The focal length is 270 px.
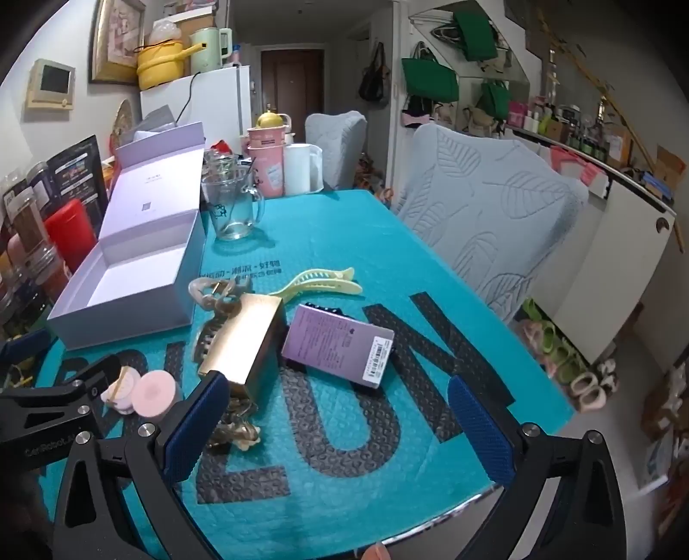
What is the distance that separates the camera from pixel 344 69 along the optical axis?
2.32 meters

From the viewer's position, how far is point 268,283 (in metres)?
0.33

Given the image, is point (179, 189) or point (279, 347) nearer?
point (279, 347)

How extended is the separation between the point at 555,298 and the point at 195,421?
1.66 m

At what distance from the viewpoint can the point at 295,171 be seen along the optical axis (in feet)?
1.74

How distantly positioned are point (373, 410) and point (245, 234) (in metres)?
0.35

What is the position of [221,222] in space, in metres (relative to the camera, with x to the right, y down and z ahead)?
(-0.191, -0.116, 0.392)

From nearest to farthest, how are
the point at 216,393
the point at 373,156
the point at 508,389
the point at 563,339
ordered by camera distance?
1. the point at 216,393
2. the point at 508,389
3. the point at 563,339
4. the point at 373,156

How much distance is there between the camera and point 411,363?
0.23 metres

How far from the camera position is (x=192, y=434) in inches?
2.82

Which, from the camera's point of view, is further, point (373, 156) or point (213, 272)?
point (373, 156)

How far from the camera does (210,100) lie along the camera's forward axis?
800 mm

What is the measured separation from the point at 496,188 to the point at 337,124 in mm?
646

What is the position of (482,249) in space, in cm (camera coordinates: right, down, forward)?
(22.5, -6.9, 36.7)

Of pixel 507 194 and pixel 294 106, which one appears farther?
pixel 294 106

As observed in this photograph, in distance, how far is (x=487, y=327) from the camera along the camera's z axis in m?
0.26

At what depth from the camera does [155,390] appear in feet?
0.59

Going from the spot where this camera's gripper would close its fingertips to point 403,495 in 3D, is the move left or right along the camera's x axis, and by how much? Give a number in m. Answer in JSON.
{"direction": "right", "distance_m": 0.044}

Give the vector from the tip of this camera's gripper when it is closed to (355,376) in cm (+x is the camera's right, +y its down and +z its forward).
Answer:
(1.2, 3.0, 7.9)

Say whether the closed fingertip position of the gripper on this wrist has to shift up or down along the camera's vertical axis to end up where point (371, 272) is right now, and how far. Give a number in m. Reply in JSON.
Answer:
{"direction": "up", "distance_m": 0.064}

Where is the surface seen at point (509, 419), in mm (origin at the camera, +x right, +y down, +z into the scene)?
(56, 41, 67)

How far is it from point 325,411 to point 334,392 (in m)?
0.02

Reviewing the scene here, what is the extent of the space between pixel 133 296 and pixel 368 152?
8.430ft

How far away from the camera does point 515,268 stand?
303 millimetres

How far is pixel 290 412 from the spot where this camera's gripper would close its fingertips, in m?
0.10

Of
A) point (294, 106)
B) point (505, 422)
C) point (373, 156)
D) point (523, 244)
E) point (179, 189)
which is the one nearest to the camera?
point (505, 422)

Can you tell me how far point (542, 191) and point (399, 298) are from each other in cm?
25.9
